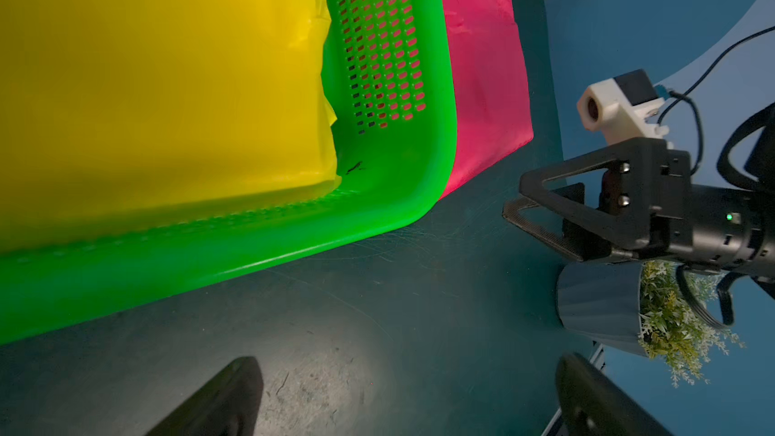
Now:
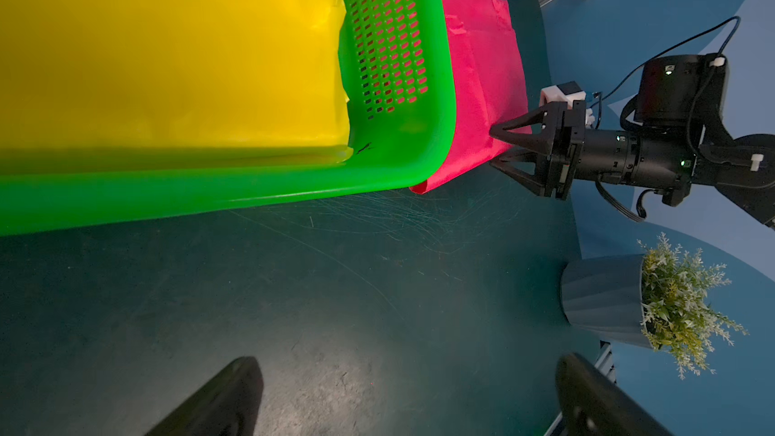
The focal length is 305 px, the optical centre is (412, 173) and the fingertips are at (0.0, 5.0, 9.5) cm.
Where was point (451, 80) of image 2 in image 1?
[451, 93]
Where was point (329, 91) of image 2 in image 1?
[311, 121]
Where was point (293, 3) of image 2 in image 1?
[268, 20]
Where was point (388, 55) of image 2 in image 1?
[380, 63]
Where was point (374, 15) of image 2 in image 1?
[365, 16]
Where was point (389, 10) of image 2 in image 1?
[383, 12]
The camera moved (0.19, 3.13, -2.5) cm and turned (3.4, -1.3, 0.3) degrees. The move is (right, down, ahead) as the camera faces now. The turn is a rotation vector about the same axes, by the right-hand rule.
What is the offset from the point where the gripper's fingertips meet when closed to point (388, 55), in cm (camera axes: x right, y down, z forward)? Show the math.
Match in image 1: (380, 63)
Lens distortion: small
Corrected for the turn = (380, 63) rotated by (-3.4, 1.3, -0.3) degrees = (387, 83)
Parallax in y = 83 − 55 = 28 px
Pixels from centre = 83 − 173 = -90 px
Depth = (focal length × move down − pixels from centre × move ahead) ÷ parallax = (305 × 3.13 − (-90) × (-2.5)) ÷ 28 = (954.65 − 225) ÷ 28 = 729.65 ÷ 28 = 26.1 cm
Right of the camera ≈ -2.1 cm
Down from the camera ≈ -9.5 cm
From the fingertips = (right, down, depth) − fingertips = (-2.1, -9.5, 26.1) − (0.0, 5.0, 9.5) = (-2.1, -14.5, 16.6) cm
Between the fingers? no
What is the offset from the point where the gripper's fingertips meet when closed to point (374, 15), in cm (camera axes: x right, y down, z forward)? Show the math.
Match in image 1: (365, 16)
Lens distortion: small
Corrected for the turn = (365, 16) rotated by (-3.4, 1.3, -0.3) degrees = (373, 39)
Parallax in y = 39 − 15 = 24 px
Pixels from centre = 39 − 173 = -134 px
Depth = (focal length × move down − pixels from centre × move ahead) ÷ parallax = (305 × 3.13 − (-134) × (-2.5)) ÷ 24 = (954.65 − 335) ÷ 24 = 619.65 ÷ 24 = 25.8 cm
Right of the camera ≈ -3.2 cm
Down from the camera ≈ -12.6 cm
From the fingertips = (right, down, depth) − fingertips = (-3.2, -12.6, 25.8) − (0.0, 5.0, 9.5) = (-3.2, -17.6, 16.3) cm
Between the fingers? no
